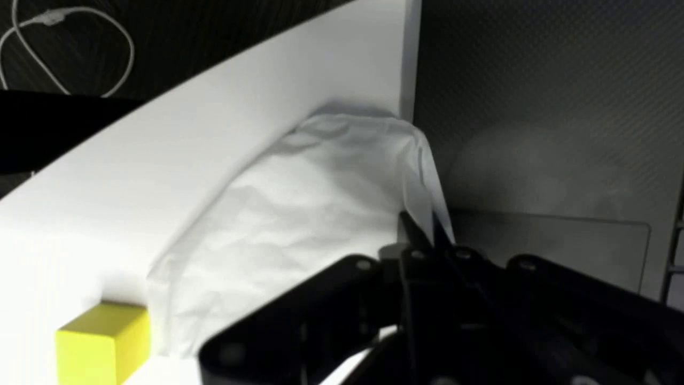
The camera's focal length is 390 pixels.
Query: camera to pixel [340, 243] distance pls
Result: 17 cm
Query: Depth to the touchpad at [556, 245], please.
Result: 17 cm
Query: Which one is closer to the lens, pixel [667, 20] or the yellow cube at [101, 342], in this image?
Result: pixel [667, 20]
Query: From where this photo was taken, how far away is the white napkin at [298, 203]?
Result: 17 cm
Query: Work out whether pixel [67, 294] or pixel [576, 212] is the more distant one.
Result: pixel [67, 294]
